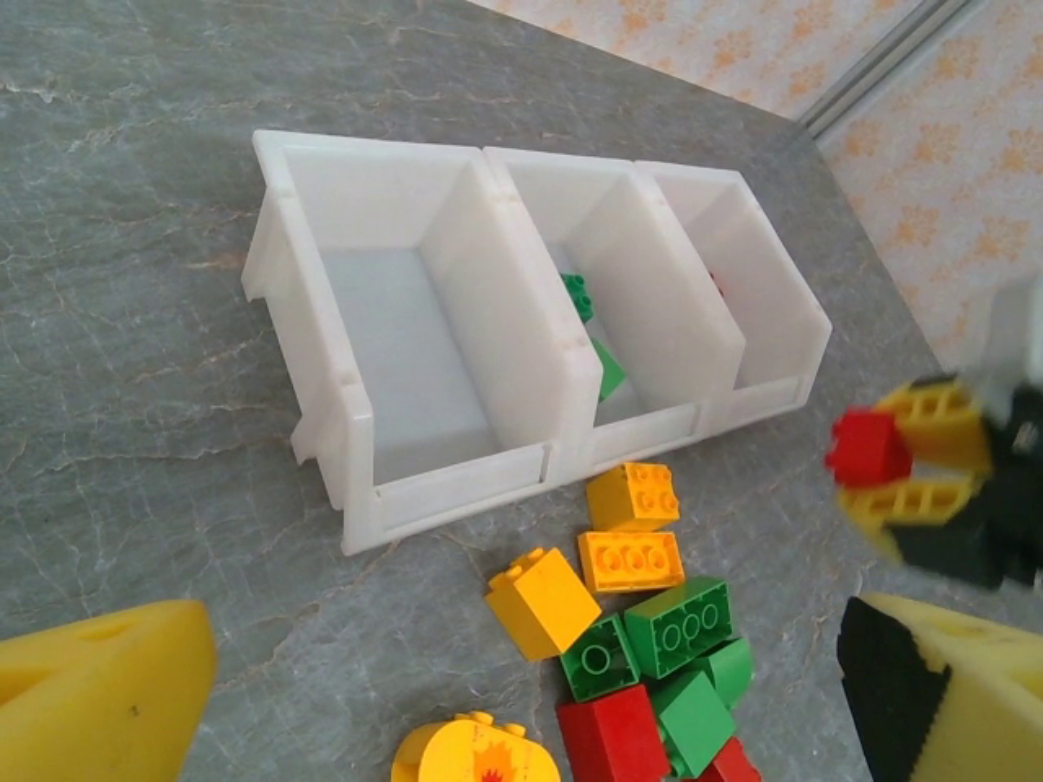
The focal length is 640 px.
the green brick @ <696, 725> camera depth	30.3 cm
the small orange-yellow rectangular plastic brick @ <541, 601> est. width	4.2 cm
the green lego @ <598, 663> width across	3.4 cm
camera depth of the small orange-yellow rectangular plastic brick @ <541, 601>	29.3 cm
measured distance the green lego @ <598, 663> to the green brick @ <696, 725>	5.4 cm
